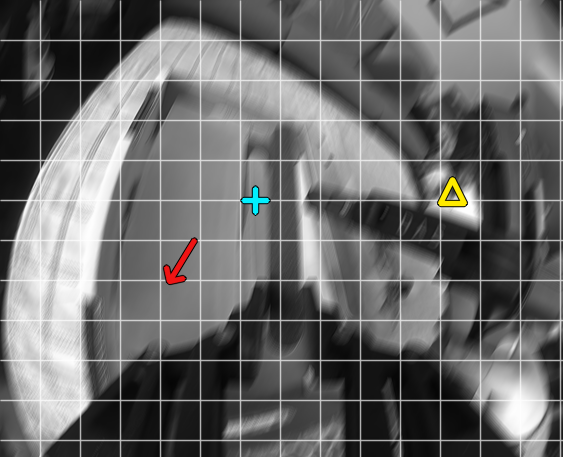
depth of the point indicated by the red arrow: 107 millimetres
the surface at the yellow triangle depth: 693 millimetres
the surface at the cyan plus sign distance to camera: 204 millimetres
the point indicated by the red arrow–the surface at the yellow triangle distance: 931 millimetres
